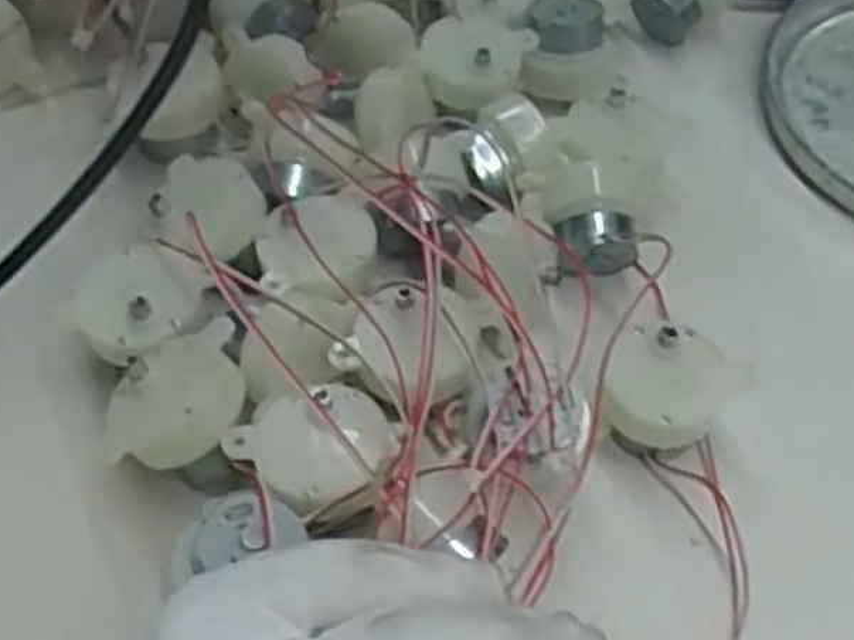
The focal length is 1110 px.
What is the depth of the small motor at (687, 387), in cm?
29.1
